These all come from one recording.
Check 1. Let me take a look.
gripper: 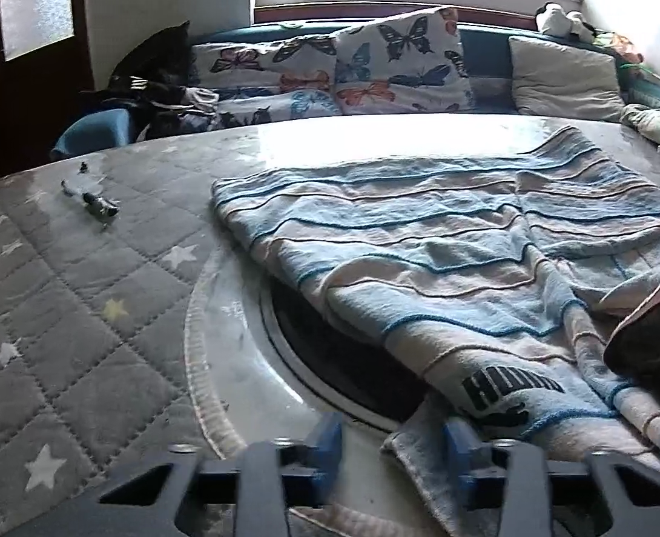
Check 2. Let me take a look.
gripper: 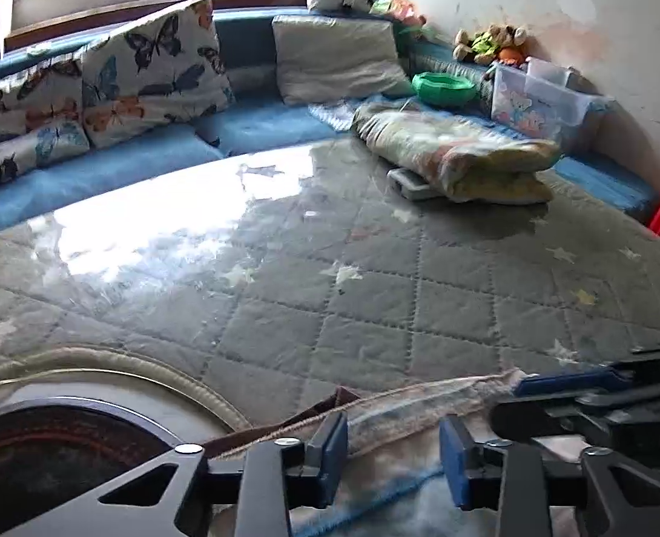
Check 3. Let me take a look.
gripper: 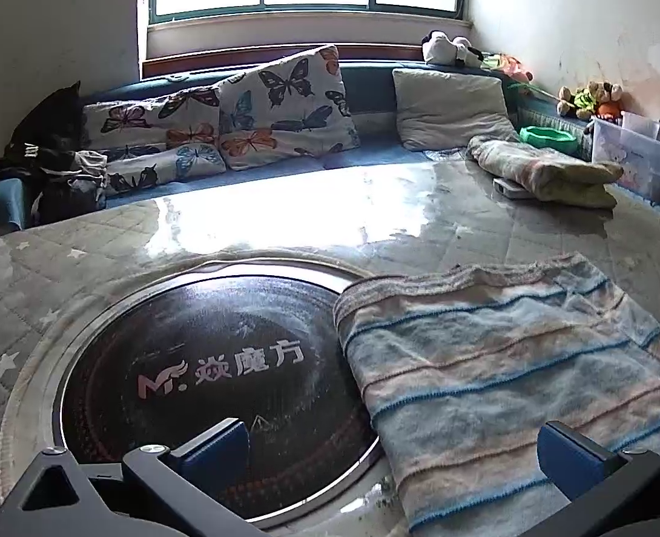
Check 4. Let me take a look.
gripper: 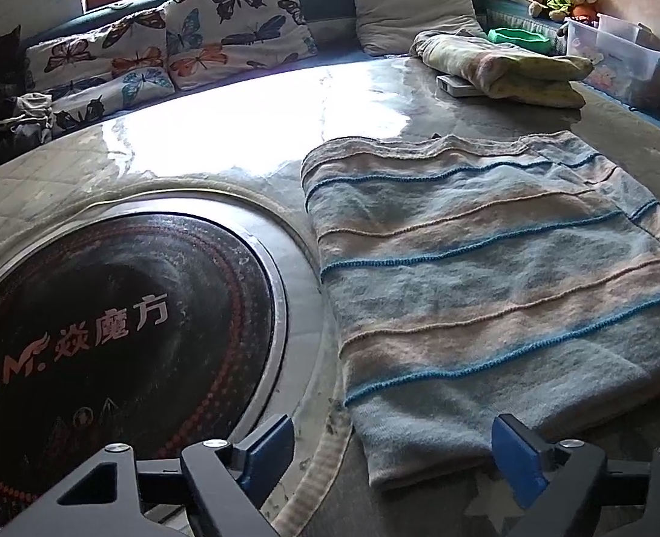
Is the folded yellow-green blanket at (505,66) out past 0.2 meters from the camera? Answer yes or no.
yes

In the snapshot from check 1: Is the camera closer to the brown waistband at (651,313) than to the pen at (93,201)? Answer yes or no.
yes

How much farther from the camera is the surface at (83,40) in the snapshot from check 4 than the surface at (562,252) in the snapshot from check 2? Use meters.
1.043

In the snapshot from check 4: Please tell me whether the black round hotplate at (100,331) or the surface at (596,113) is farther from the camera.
surface at (596,113)

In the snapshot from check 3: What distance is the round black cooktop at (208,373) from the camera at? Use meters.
0.277

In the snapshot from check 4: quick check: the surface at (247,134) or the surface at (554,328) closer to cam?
surface at (554,328)

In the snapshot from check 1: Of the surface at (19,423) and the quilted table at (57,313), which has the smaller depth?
surface at (19,423)

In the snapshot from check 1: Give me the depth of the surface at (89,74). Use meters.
1.808

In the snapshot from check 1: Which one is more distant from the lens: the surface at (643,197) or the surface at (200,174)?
surface at (200,174)

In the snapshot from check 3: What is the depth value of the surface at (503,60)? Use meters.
2.294

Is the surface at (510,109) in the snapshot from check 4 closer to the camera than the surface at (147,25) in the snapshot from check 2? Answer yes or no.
yes

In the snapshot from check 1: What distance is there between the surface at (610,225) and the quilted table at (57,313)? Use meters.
0.386

